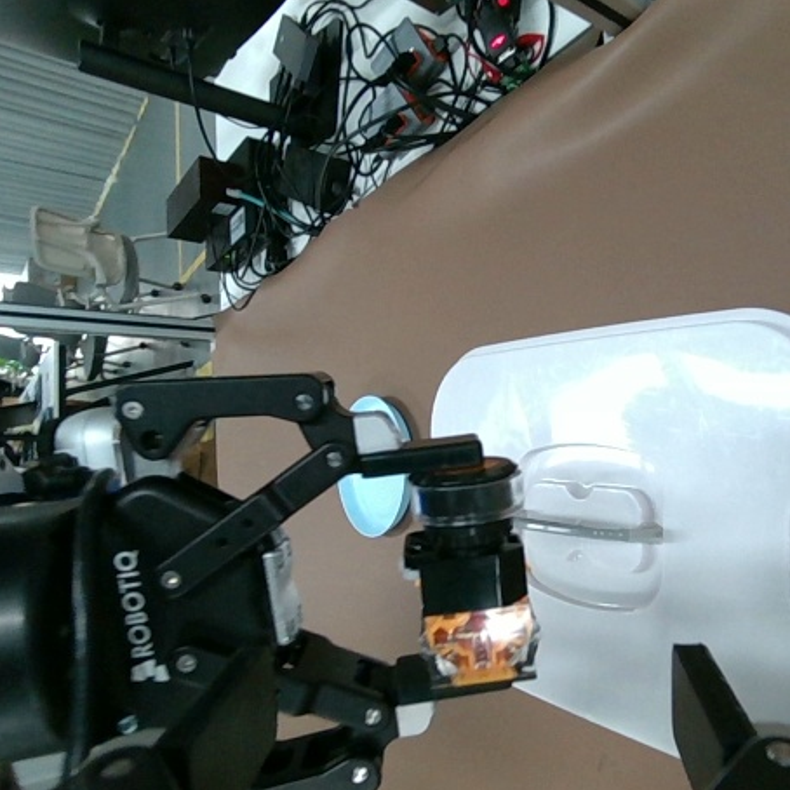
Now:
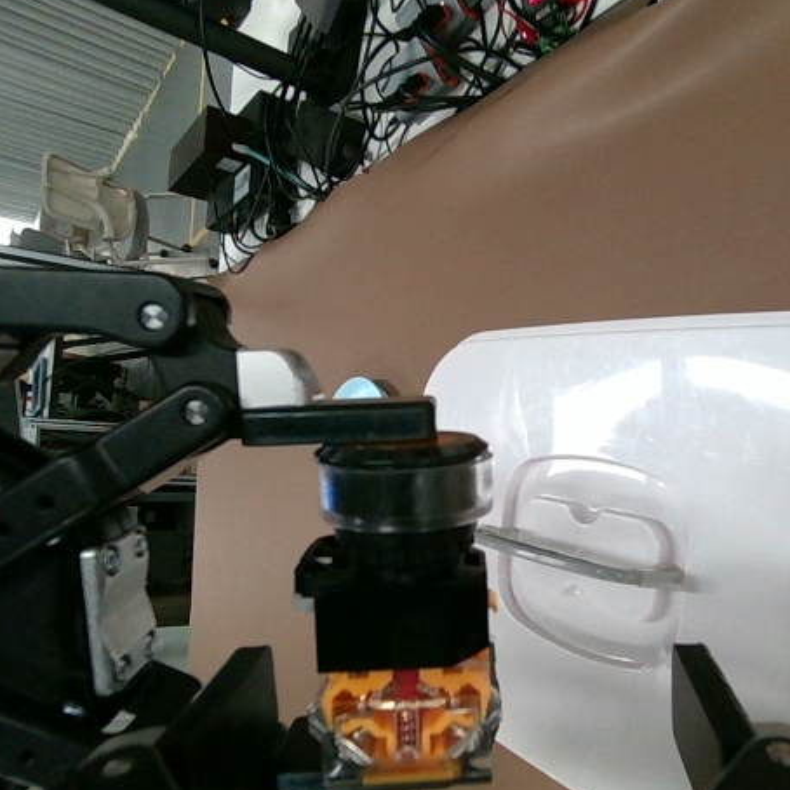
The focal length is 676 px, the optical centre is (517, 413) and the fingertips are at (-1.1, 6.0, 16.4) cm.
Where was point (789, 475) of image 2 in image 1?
[733, 441]
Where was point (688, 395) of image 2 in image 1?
[652, 385]
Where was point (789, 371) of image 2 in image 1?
[725, 359]
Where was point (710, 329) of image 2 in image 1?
[663, 330]
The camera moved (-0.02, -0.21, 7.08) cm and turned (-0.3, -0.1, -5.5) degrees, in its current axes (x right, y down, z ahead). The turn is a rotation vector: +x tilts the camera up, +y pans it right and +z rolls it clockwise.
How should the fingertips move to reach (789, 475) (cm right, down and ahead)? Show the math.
Match in image 1: (733, 441)
Lens distortion: small
Corrected for the turn = (733, 441) rotated by (0.3, 0.1, 5.5) degrees = (731, 458)
Parallax in x = 731 - 789 = -58 px
Pixels from centre = 731 - 517 = 214 px
Depth = (focal length * move right - pixels from centre * move ahead) / parallax = (676 * (-0.02) - 214 * 7.08) / (-58) = (-13.52 - 1515.12) / (-58) = -1528.64 / (-58) = 26.4 cm
Right of the camera = (x - centre x) * depth / focal length = (789 - 517) * 26.4 / 676 = 10.6 cm
Down from the camera = (y - centre y) * depth / focal length = (475 - 413) * 26.4 / 676 = 2.4 cm
From the fingertips = (right, down, depth) - fingertips = (10.6, 2.4, 26.4) - (-1.1, 6.0, 16.4) = (11.7, -3.6, 10.0) cm
Between the fingers? no
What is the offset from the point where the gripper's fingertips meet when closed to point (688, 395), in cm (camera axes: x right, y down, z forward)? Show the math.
Match in image 1: (652, 385)
Lens distortion: small
Corrected for the turn = (652, 385) rotated by (0.3, 0.1, 5.5) degrees = (655, 395)
Parallax in x = 655 - 688 = -33 px
Pixels from centre = 655 - 517 = 138 px
Depth = (focal length * move right - pixels from centre * move ahead) / parallax = (676 * (-0.02) - 138 * 7.08) / (-33) = (-13.52 - 977.04) / (-33) = -990.56 / (-33) = 30.0 cm
Right of the camera = (x - centre x) * depth / focal length = (688 - 517) * 30.0 / 676 = 7.6 cm
Down from the camera = (y - centre y) * depth / focal length = (395 - 413) * 30.0 / 676 = -0.8 cm
From the fingertips = (right, down, depth) - fingertips = (7.6, -0.8, 30.0) - (-1.1, 6.0, 16.4) = (8.7, -6.8, 13.6) cm
Between the fingers? no
